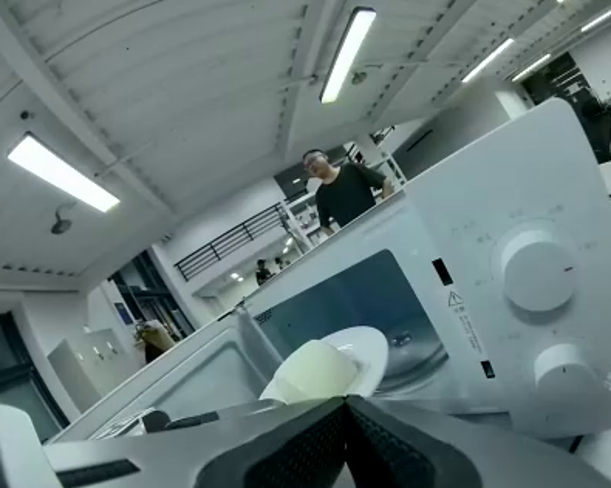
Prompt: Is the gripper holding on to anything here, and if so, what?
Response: It seems to be at the pale cup and white plate just beyond its tips, though a firm grip isn't clear.

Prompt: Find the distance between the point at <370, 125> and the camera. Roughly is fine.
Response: roughly 4.3 meters

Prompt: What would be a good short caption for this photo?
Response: Gripper at an open white microwave

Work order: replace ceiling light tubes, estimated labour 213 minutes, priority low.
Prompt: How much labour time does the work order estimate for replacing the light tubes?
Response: The work order estimates 213 minutes of labour.

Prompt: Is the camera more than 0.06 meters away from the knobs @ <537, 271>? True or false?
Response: true

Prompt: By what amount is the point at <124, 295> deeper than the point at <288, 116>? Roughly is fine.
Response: roughly 1.3 meters

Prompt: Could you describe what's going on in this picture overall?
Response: A tilted wide-angle view shows a white microwave with its door open, and a pale cup and a white plate in front of the opening. Behind it, a person in a dark T-shirt stands in a large room with a white ribbed ceiling and bright strip lights. A black railing and a few other background details are visible farther back.

